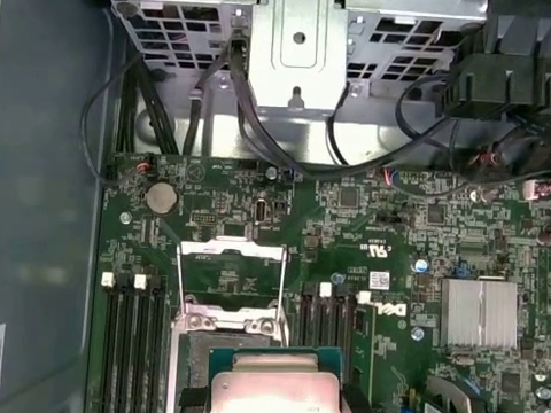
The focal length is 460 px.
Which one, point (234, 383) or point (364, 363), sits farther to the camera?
point (364, 363)

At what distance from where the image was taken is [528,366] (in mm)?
298

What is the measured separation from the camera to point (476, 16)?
24.0 centimetres

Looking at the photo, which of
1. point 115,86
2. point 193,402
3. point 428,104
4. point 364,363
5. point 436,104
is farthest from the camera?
point 428,104

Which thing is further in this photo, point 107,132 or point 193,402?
point 107,132

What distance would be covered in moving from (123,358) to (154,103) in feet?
0.563

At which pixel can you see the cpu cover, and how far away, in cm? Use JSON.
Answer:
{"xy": [233, 321], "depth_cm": 28.5}

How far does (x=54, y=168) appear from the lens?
0.227 meters

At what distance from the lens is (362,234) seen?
0.993 ft

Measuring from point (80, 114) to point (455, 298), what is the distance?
254mm

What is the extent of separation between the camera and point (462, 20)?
9.47 inches

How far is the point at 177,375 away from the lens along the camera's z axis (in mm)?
283

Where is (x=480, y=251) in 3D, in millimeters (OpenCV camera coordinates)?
(134, 30, 305)

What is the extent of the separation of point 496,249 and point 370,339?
103 millimetres

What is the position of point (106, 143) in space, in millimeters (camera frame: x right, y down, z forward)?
(-113, -42, 300)

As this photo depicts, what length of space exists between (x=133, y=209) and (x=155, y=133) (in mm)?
56

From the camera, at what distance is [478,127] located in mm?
308

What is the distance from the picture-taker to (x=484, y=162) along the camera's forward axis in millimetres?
299
